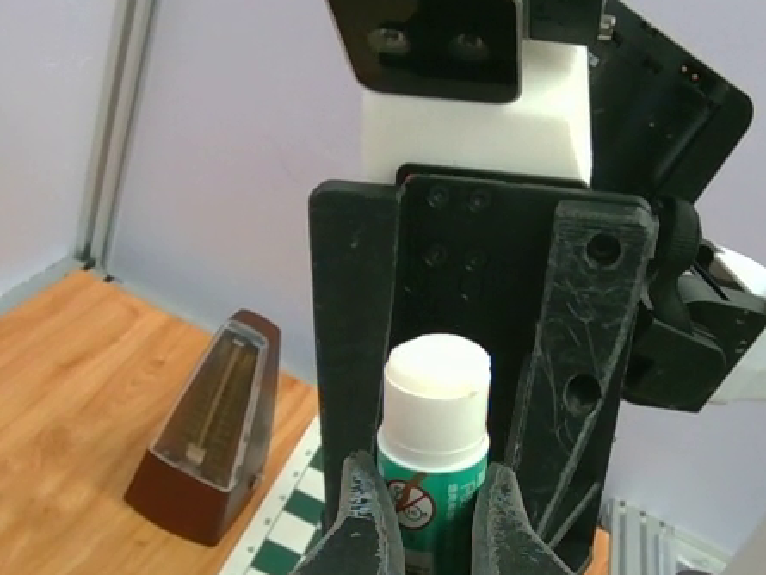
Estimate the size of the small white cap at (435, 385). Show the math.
True span ~ 2.3 cm
Opposite edges: (431, 470), (438, 335)
Apparent span = sqrt((438 - 431)**2 + (470 - 335)**2) = 135 px
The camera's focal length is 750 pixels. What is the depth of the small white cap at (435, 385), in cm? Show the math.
Depth = focal length * true span / apparent span = 750 * 2.3 / 135 = 12.8 cm
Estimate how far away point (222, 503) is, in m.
0.631
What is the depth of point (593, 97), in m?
0.237
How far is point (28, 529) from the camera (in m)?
0.593
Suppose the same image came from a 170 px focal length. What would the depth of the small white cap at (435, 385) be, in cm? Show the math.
Depth = focal length * true span / apparent span = 170 * 2.3 / 135 = 2.9 cm
